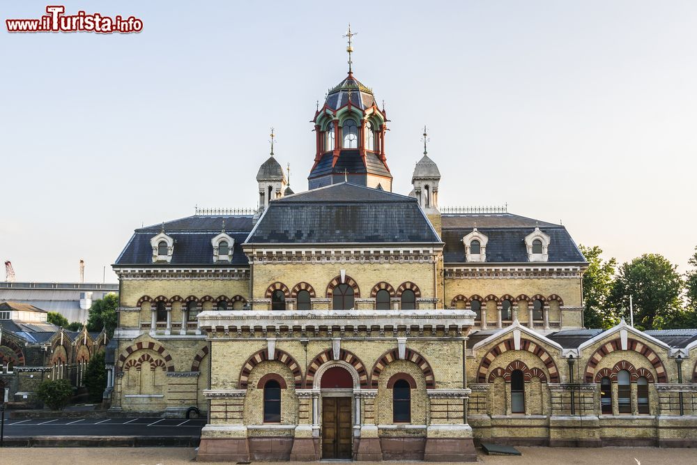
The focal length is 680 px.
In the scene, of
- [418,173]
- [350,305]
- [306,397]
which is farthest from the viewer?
[418,173]

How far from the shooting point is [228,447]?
29.1 meters

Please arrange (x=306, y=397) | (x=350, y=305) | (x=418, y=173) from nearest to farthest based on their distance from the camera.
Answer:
(x=306, y=397)
(x=350, y=305)
(x=418, y=173)

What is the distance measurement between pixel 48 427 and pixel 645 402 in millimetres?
32843

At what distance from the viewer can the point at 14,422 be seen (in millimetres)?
43031

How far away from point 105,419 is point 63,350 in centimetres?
1763

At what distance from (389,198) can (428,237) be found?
3.88 m

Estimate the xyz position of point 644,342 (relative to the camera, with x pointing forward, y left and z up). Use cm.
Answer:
(3306, -1435, -534)

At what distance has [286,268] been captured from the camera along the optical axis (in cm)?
3881

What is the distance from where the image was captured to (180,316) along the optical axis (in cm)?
4600

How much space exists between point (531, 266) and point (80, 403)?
38.7 metres

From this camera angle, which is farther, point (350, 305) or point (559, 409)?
point (350, 305)

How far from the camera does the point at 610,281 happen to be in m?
65.9

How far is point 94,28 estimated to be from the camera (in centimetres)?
3209

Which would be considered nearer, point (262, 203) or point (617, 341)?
point (617, 341)

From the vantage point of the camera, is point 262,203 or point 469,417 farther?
point 262,203

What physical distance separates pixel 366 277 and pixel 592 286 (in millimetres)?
33552

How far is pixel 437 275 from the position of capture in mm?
42750

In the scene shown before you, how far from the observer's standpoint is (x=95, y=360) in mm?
60125

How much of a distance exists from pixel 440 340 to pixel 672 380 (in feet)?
40.4

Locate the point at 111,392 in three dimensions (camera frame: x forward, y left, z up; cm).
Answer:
(4684, 1626, -1097)

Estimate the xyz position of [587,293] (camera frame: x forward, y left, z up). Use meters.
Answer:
(64.06, -22.50, -5.76)

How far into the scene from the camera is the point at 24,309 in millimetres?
79125
